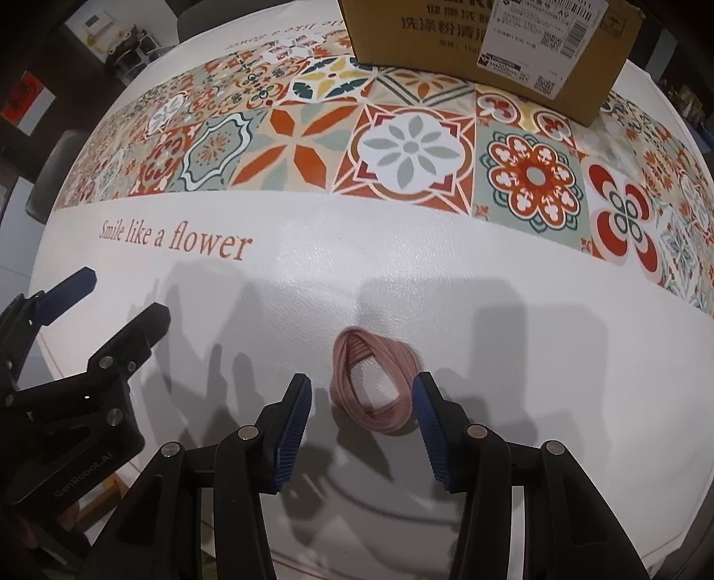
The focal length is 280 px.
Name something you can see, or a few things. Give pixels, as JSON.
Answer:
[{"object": "pink band", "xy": [372, 386]}]

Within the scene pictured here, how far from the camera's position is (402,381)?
135 mm

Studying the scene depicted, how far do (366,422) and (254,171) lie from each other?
189mm

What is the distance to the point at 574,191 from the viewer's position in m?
0.138

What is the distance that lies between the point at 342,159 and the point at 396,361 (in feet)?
0.446

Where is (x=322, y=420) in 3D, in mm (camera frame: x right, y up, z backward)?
(-21, -62, -141)

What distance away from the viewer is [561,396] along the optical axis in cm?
12.1

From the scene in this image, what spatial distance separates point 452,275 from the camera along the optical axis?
0.143 metres

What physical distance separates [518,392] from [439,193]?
0.407 feet

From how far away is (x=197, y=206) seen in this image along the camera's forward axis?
0.608 feet

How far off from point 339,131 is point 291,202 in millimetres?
68

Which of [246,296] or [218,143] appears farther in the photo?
[218,143]

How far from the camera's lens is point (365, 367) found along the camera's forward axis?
143 mm

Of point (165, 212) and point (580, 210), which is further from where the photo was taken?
point (165, 212)

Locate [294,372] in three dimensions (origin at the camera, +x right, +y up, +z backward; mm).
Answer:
(-37, -36, -149)

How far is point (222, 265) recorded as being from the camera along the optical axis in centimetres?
16.9

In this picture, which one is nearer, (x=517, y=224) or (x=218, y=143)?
(x=517, y=224)

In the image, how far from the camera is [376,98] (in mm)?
177
